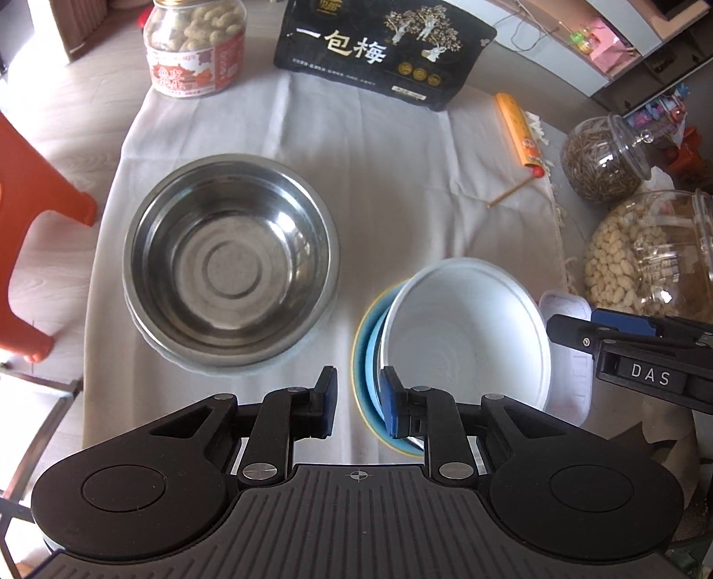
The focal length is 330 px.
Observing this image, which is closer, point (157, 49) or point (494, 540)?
point (494, 540)

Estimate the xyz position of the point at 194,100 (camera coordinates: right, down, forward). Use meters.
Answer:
(-0.193, -0.230, 0.312)

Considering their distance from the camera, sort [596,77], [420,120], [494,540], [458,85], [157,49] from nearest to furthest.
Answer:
1. [494,540]
2. [157,49]
3. [458,85]
4. [420,120]
5. [596,77]

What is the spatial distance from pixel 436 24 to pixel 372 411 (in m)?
0.412

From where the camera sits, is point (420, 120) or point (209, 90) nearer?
point (209, 90)

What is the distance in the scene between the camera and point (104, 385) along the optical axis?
0.233 metres

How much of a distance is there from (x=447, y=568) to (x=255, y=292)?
0.915ft

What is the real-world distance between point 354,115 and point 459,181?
157 mm

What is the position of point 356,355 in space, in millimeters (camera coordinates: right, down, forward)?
(-1, 46, 250)

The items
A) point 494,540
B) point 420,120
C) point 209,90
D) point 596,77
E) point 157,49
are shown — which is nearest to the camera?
point 494,540

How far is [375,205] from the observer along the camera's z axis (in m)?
0.354

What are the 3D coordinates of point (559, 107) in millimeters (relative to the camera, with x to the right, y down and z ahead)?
(1054, -979, 1305)

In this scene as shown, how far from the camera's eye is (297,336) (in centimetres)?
24.2

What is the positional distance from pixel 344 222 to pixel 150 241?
0.191 meters

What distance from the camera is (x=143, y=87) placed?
68.8 cm

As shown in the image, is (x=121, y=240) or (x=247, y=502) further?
(x=121, y=240)

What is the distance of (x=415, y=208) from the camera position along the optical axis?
36.9 cm

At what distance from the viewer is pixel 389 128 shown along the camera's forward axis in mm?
384

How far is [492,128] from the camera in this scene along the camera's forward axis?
17.76 inches

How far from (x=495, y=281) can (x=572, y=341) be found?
3.29 inches

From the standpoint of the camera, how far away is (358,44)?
317mm

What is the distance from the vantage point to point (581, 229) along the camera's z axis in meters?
0.472

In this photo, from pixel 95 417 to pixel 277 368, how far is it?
191 millimetres
